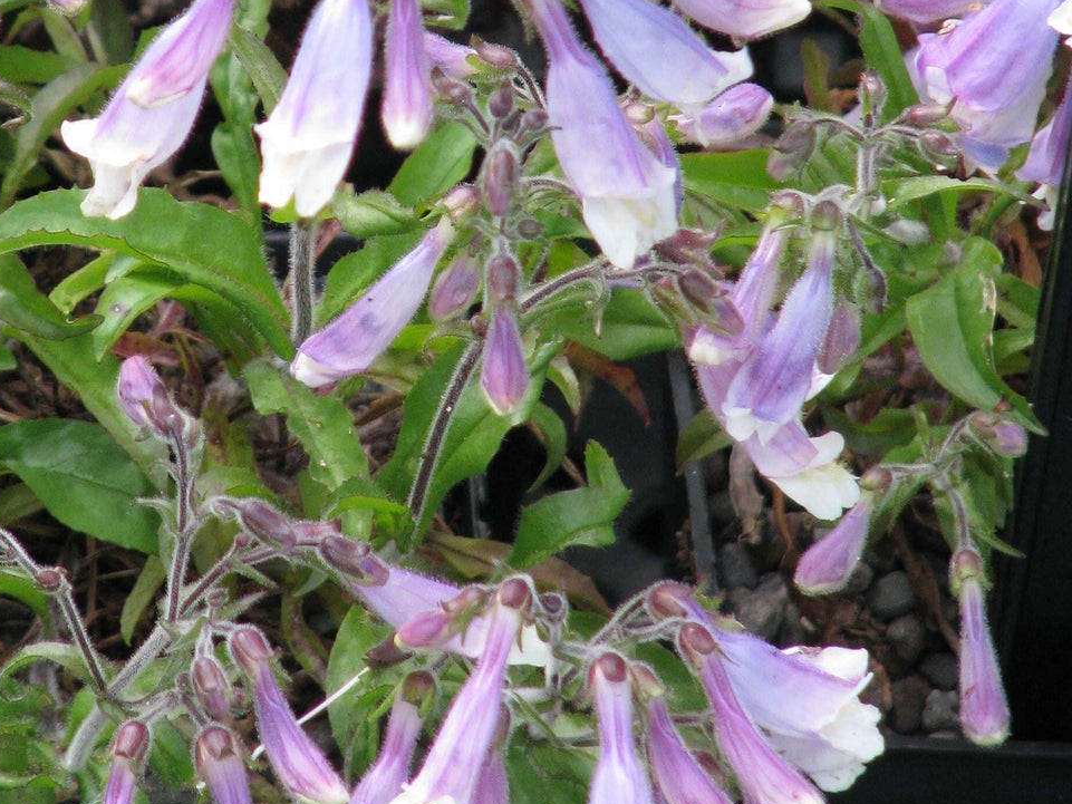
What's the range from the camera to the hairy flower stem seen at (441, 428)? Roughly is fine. 32 cm.
